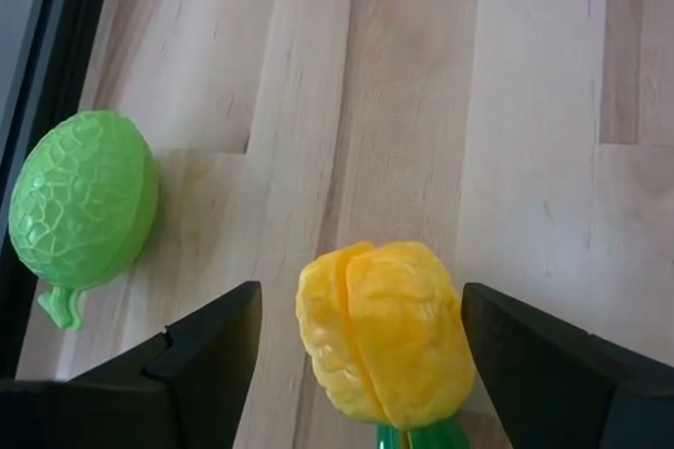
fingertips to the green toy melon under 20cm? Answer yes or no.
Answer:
yes
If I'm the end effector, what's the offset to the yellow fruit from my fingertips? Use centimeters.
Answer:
right 0.4, then down 0.1, then forward 0.0
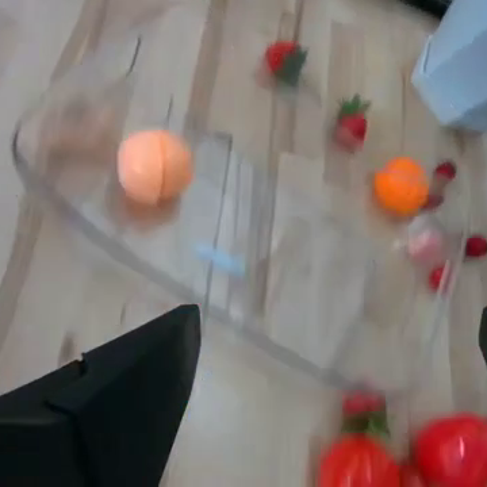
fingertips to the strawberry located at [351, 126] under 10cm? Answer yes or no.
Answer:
no
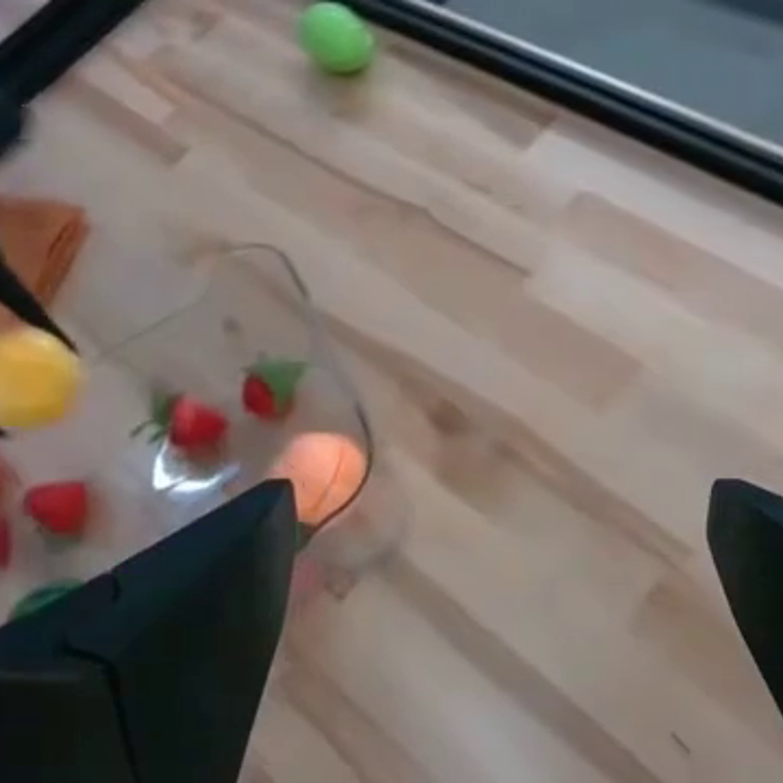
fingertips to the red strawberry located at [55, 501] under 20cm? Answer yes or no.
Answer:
no
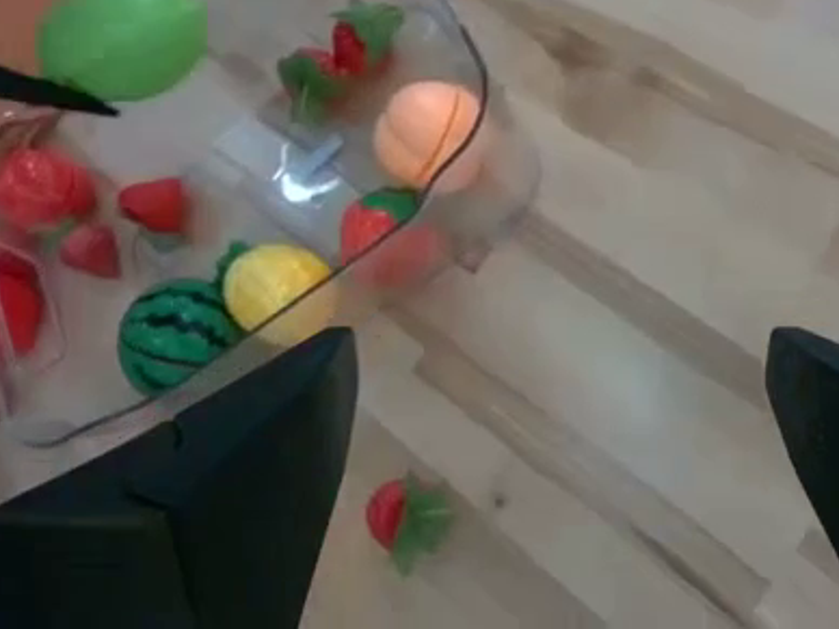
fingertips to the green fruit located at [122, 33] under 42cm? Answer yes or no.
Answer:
yes
